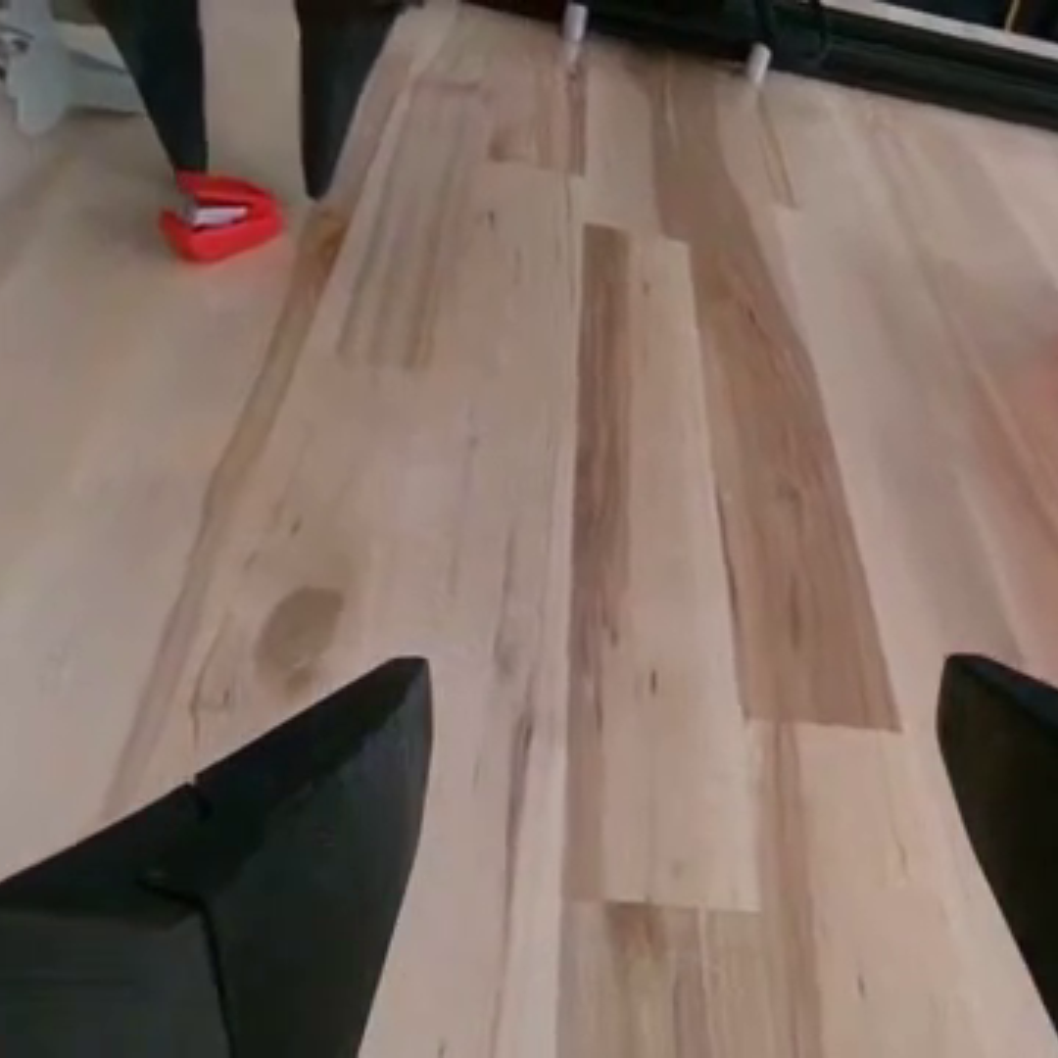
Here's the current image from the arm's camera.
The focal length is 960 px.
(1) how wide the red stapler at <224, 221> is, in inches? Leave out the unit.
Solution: 1.5
